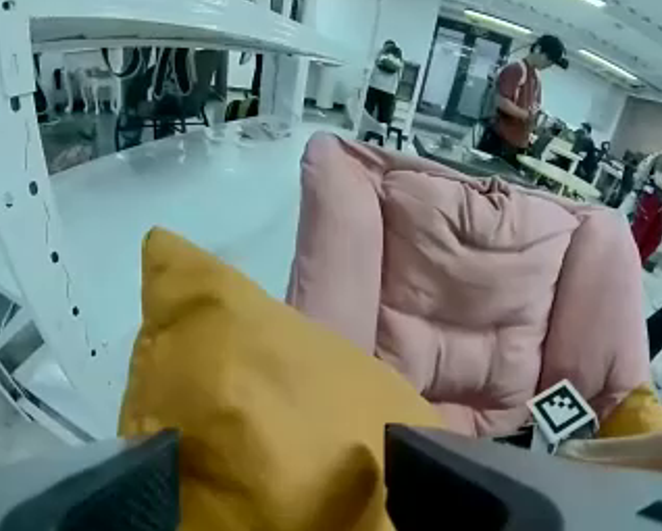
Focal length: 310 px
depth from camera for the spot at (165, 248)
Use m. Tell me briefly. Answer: Along the camera's viewing axis, the spot at (165, 248) is 0.105 m out.
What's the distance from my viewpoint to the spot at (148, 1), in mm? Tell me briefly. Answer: The camera sees the spot at (148, 1) at a depth of 196 mm.
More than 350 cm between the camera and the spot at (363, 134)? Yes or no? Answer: no
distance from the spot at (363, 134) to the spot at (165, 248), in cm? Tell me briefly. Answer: The distance separating the spot at (363, 134) and the spot at (165, 248) is roughly 204.7 cm.
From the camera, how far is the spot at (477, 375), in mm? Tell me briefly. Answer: The estimated depth of the spot at (477, 375) from the camera is 521 mm.
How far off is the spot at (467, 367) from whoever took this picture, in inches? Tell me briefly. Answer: The distance from the camera to the spot at (467, 367) is 20.4 in.
